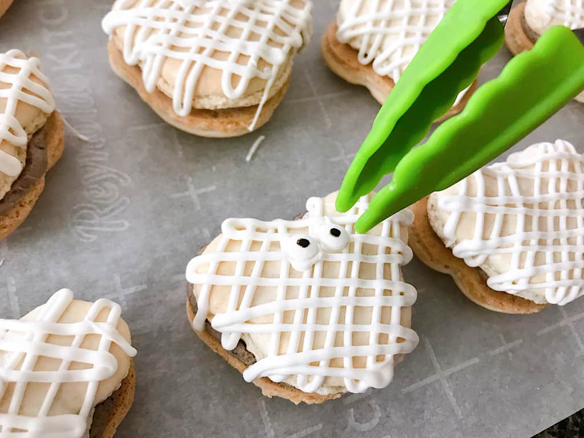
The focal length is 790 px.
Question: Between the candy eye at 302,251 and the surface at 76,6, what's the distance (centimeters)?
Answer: Around 11 centimeters

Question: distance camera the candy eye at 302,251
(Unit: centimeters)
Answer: Around 17 centimeters

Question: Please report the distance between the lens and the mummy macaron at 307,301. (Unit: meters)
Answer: Around 0.17 meters

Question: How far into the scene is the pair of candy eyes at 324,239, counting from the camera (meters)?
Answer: Around 0.18 meters

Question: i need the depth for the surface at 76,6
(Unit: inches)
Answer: Around 9 inches

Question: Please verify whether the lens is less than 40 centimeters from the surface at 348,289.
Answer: Yes

